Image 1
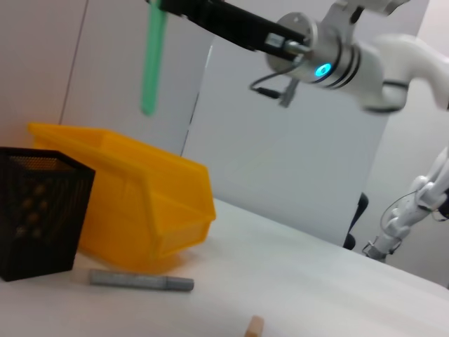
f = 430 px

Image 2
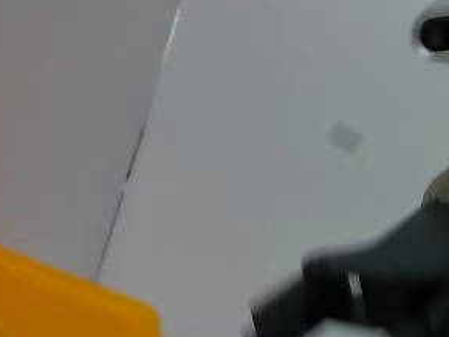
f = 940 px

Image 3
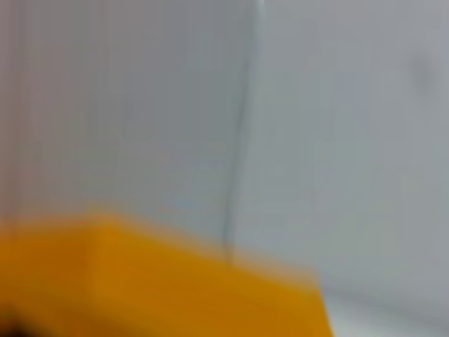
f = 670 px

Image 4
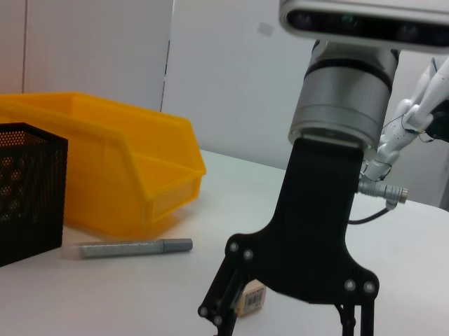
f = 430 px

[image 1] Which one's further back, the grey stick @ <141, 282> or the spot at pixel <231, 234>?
The spot at pixel <231, 234>
